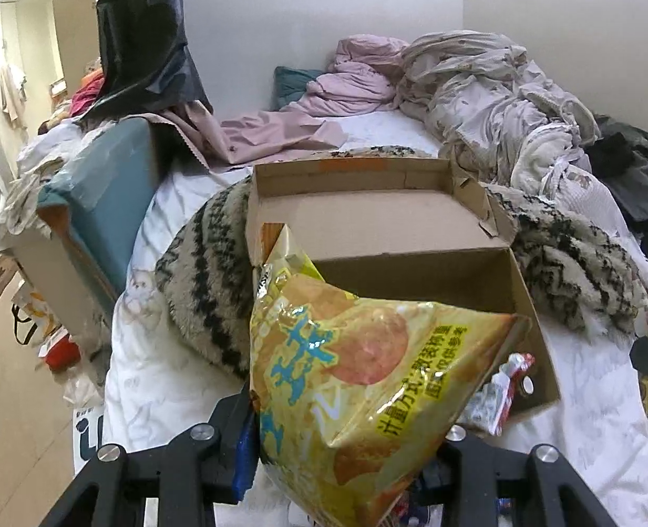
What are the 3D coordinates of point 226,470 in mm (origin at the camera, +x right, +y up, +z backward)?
(-24, -49, -64)

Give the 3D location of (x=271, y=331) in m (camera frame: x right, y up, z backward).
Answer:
(-0.015, -0.020, -0.093)

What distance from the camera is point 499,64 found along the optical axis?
34.42 inches

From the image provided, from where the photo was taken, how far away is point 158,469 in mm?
61

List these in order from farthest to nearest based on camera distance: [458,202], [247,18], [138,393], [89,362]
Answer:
[247,18] > [89,362] > [458,202] > [138,393]

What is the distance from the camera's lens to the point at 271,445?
79mm

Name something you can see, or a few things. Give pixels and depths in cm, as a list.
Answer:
- teal-topped box [99, 199]: 42.1 cm
- open cardboard box [377, 215]: 37.8 cm
- yellow chip bag [367, 399]: 6.4 cm

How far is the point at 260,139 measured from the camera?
3.514 ft

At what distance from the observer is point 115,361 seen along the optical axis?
384mm

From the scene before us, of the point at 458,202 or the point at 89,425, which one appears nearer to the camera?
the point at 458,202

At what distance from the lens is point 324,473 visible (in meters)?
0.063

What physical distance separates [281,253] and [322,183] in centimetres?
34.3

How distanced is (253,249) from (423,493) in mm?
274

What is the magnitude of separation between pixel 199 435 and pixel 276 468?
25 mm

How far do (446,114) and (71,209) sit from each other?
3.438 ft

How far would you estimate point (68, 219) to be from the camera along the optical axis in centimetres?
35.3

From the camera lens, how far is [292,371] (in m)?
0.079

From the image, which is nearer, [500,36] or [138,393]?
[138,393]
